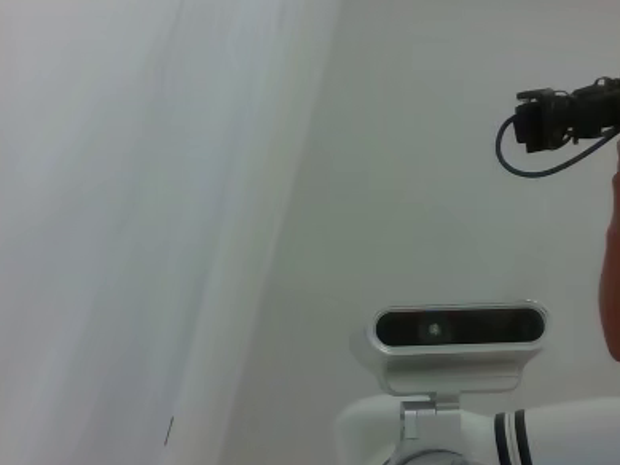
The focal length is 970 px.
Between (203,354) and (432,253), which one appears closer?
(203,354)

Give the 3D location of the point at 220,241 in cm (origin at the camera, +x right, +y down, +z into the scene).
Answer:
(-13.5, 1.3, 146.5)

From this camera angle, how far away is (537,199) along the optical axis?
6.061 ft

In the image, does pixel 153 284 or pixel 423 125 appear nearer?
pixel 153 284

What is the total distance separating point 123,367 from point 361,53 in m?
0.936

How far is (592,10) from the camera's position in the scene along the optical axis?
6.209 ft

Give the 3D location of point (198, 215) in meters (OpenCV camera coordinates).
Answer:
(-0.153, -0.023, 1.333)

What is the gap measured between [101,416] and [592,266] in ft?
3.410

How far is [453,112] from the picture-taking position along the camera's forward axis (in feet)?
6.156

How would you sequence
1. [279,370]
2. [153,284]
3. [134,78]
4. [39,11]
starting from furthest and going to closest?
1. [279,370]
2. [153,284]
3. [134,78]
4. [39,11]

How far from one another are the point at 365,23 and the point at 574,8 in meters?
0.401

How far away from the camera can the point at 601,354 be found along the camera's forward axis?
70.99 inches

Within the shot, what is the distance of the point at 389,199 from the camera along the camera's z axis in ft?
6.096

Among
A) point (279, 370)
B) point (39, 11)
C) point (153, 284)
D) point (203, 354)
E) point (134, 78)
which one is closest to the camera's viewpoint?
point (39, 11)

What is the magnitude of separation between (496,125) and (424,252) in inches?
11.12

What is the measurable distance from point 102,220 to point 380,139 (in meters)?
0.937

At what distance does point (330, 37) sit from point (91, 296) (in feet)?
3.271

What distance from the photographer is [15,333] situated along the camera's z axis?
2.932 feet

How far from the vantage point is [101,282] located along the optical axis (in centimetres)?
105.8

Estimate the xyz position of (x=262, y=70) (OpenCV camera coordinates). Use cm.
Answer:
(-7.2, -24.2, 145.8)

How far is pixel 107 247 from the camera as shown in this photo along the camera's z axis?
104.9 cm

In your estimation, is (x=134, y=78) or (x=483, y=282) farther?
(x=483, y=282)

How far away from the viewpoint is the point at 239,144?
1439mm
